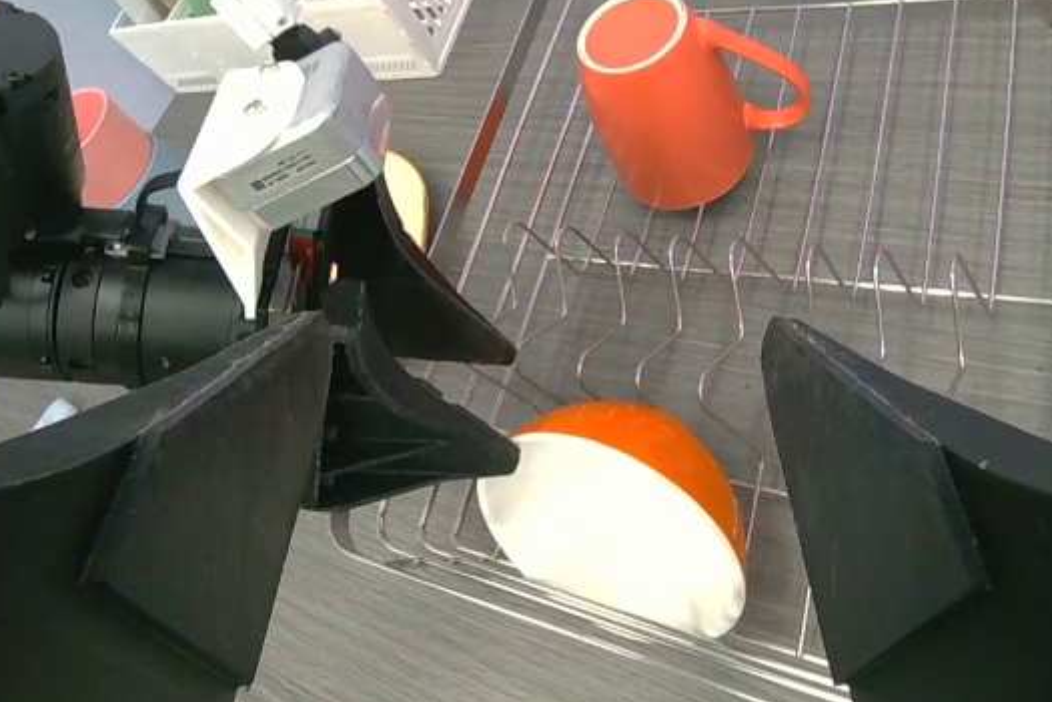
Operator: Could you check if the dish rack at 974,213 is to the left or right of the orange handled mug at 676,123 in this image?
Robot: right
Operator: is the orange handled mug more than 9 cm across
Robot: yes
